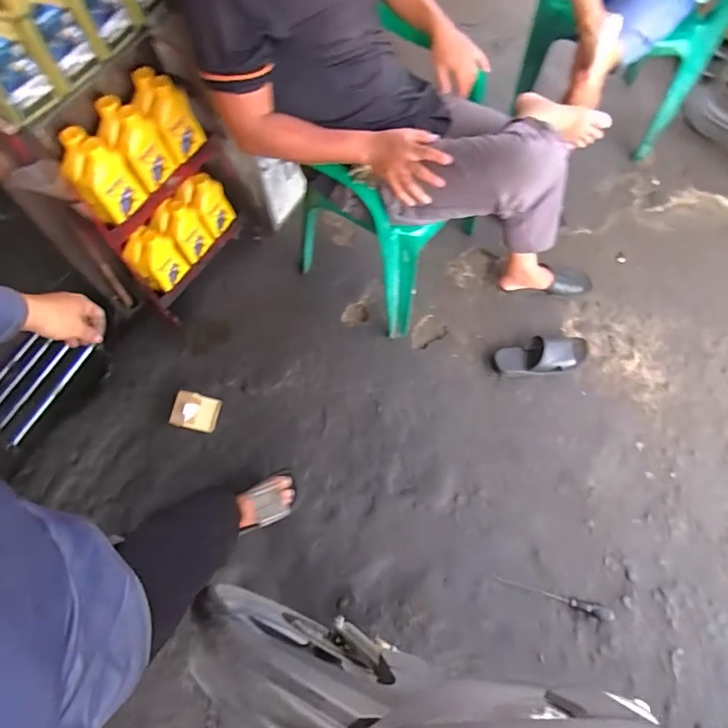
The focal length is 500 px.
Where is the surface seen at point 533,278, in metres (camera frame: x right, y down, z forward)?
(0.508, -0.256, 1.498)

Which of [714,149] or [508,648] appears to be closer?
[508,648]

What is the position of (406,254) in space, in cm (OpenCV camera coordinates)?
(10.4, -26.9, 122.5)

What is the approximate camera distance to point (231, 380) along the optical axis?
1515 mm

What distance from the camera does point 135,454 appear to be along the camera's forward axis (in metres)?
1.42

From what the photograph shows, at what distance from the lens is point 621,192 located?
174.2 cm

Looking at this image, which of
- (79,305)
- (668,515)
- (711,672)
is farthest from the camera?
(668,515)

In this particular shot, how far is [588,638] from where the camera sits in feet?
3.97

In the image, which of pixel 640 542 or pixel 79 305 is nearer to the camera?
pixel 79 305

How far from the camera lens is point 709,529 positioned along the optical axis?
130.2 cm

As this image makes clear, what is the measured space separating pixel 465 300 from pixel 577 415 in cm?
49.2

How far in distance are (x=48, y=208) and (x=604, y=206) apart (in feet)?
5.45

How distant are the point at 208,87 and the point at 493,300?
40.88 inches

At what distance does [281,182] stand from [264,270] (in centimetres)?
28.9

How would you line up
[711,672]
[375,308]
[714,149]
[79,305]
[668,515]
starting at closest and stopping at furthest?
[79,305] < [711,672] < [668,515] < [375,308] < [714,149]

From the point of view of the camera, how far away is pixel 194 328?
5.332 feet

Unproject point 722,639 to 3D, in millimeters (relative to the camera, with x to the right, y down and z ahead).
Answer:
(857, 657, 1195)

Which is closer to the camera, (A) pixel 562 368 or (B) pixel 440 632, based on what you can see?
(B) pixel 440 632

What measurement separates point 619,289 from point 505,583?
97.9 cm

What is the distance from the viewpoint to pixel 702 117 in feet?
5.68

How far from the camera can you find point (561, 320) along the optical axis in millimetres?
1559

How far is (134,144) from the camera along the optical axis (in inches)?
45.82

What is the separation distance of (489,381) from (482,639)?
0.67 m
